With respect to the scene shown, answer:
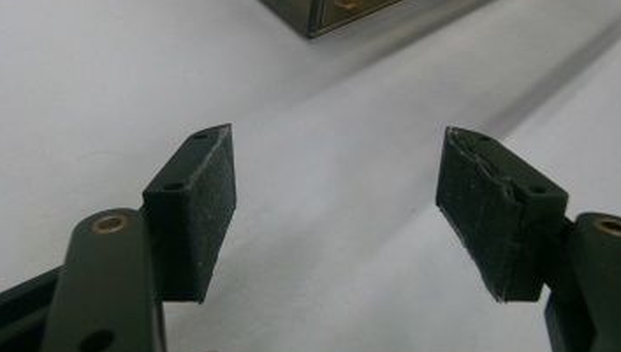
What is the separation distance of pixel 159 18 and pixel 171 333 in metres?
0.15

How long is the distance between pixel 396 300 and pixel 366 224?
1.12 inches

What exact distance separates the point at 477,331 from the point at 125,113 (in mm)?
155

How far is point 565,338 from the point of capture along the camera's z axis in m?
0.06

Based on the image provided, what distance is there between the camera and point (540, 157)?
0.569ft

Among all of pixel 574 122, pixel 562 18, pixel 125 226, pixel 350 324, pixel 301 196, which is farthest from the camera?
pixel 562 18

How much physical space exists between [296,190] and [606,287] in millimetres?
105

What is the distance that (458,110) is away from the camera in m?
0.18

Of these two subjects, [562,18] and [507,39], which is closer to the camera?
[507,39]

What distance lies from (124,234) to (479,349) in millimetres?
113

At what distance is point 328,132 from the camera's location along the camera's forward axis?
0.17 metres

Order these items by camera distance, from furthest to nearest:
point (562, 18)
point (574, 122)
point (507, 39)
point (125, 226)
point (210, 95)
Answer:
1. point (562, 18)
2. point (507, 39)
3. point (574, 122)
4. point (210, 95)
5. point (125, 226)

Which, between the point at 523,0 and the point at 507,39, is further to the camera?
the point at 523,0

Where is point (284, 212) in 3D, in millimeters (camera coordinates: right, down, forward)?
(-10, 13, 142)

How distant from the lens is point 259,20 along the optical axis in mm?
201

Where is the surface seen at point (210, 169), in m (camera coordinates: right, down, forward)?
(-0.023, -0.001, 0.088)

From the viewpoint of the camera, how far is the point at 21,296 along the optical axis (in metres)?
0.07

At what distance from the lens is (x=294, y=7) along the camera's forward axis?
7.43 inches

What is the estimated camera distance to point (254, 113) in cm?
16.6

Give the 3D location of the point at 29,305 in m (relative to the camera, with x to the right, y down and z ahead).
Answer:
(-0.048, 0.022, 0.066)

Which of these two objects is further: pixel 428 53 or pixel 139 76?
pixel 428 53

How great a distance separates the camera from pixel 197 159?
86 mm

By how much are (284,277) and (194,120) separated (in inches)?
2.99
